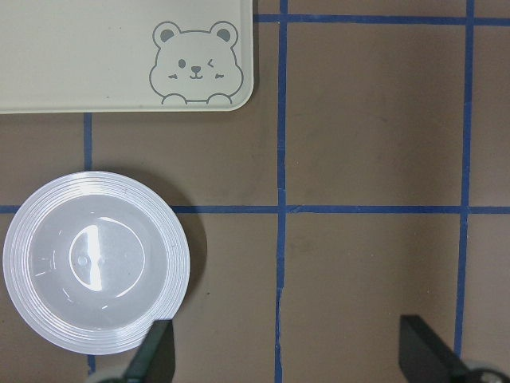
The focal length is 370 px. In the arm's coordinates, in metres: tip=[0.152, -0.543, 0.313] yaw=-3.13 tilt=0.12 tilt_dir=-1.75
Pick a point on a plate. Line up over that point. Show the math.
Plate: pixel (96, 251)
Going straight down, the gripper lands at: (262, 237)
Error right in the image ≈ -0.209 m
Error up in the image ≈ -0.012 m
Image right, in the arm's axes = (cos(yaw), sin(yaw)) = (cos(-3.13), sin(-3.13)) = (-1.000, -0.012)
Image up, in the arm's axes = (-sin(yaw), cos(yaw)) = (0.012, -1.000)
Move = error right · image right + error up · image up = -0.209 · (-1.000, -0.012) + (-0.012) · (0.012, -1.000) = (0.209, 0.015) m
New position = tip + move = (0.152, -0.543) + (0.209, 0.015) = (0.361, -0.528) m
Distance to move = √(0.209² + 0.015²) = 0.210 m
Lined up to begin with (within 0.02 m)? 0.210 ≥ 0.02, so no
